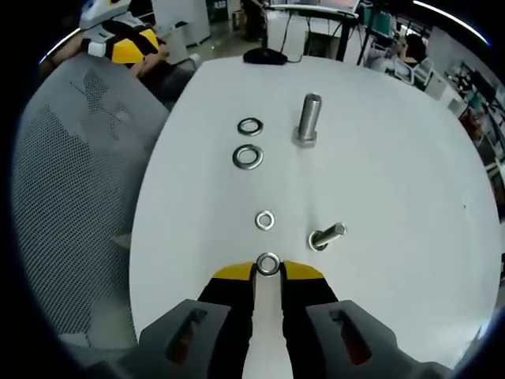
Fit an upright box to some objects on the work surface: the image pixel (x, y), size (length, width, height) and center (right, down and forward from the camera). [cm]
- silver metal bolt: [318, 240]; [1.8, 1.5, 6.2]; [5.7, 3.8, 12.0] cm

